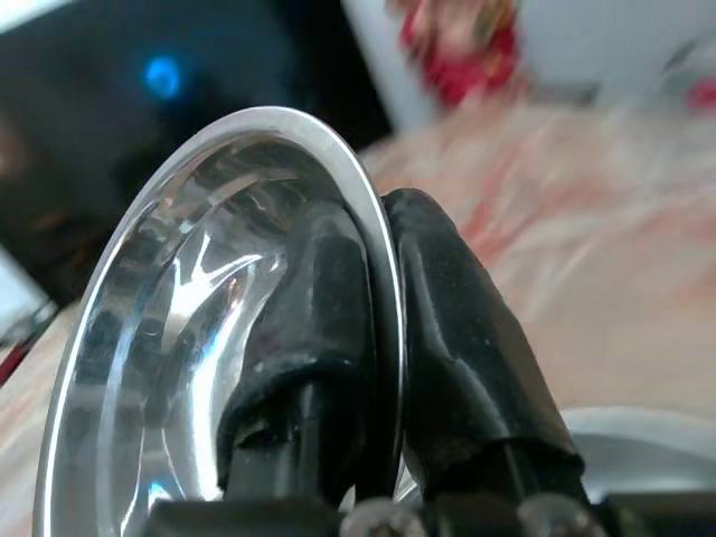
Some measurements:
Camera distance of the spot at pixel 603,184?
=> 41.0 centimeters.
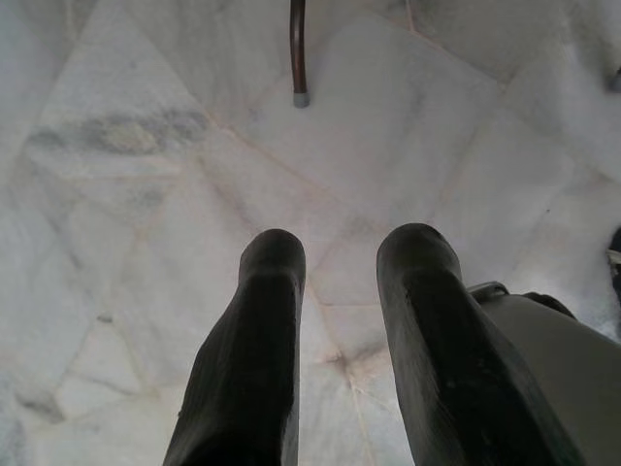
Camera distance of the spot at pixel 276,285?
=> 7.3 centimeters.
